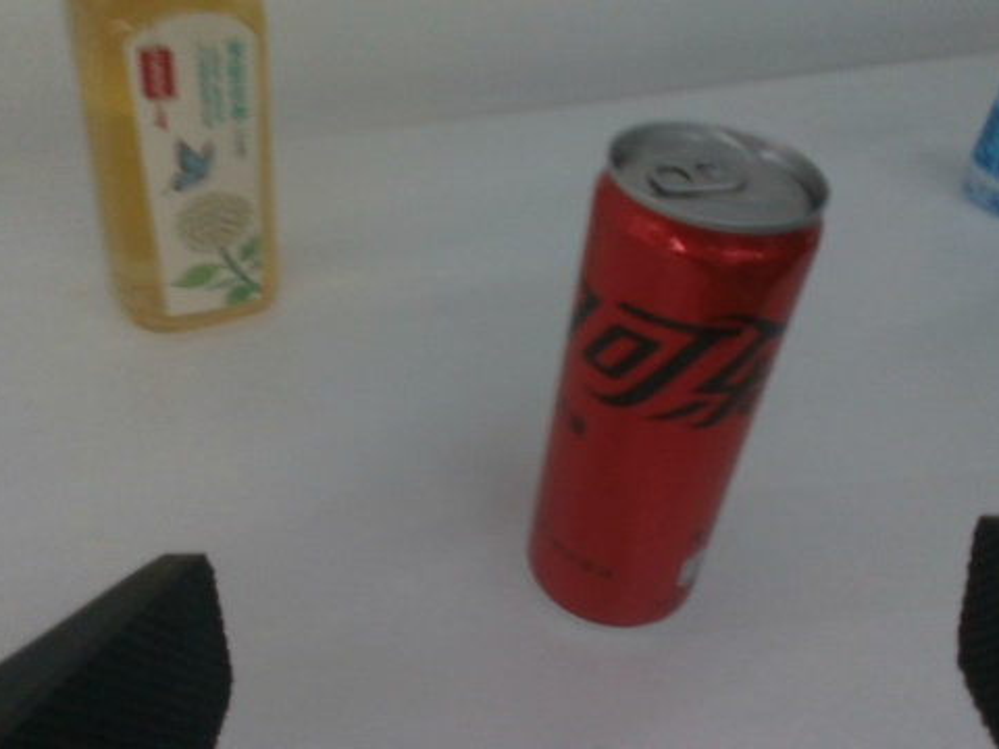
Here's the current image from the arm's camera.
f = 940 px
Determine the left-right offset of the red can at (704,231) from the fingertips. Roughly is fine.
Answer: Right by 1 in.
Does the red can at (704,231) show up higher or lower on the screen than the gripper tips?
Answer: Higher.
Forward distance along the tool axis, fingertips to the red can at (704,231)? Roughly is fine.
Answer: Approximately 4 in.
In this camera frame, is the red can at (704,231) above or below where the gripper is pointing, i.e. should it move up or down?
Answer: Up.
